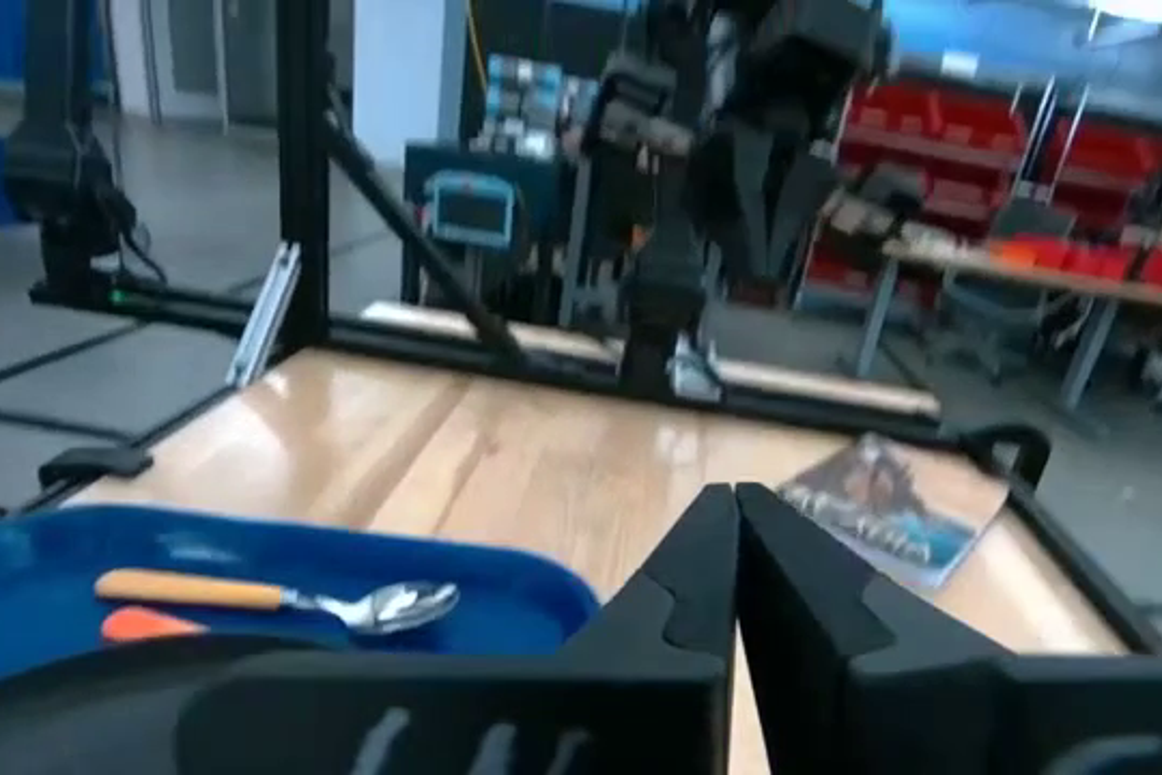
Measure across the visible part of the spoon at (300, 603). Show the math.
Actual size ≈ 18.2 cm
Endpoints: (97, 594), (449, 610)
Apparent size = sqrt((449 - 97)^2 + (610 - 594)^2) = 352 px
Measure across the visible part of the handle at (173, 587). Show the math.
Actual size ≈ 9.6 cm
Endpoints: (98, 581), (282, 597)
Apparent size = sqrt((282 - 98)^2 + (597 - 581)^2) = 185 px
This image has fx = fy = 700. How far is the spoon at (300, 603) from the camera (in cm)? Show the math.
Distance from the camera = focal length * actual size / apparent size = 700 * 18.2 / 352 = 36.2 cm
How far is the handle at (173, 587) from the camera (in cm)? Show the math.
Distance from the camera = focal length * actual size / apparent size = 700 * 9.6 / 185 = 36.3 cm
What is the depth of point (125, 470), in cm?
47.0
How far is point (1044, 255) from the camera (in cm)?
323.8
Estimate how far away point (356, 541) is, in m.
0.419
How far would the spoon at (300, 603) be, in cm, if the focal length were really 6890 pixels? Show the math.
Distance from the camera = focal length * actual size / apparent size = 6890 * 18.2 / 352 = 356.2 cm
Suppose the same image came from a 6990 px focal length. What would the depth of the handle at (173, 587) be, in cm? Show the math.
Distance from the camera = focal length * actual size / apparent size = 6990 * 9.6 / 185 = 362.7 cm
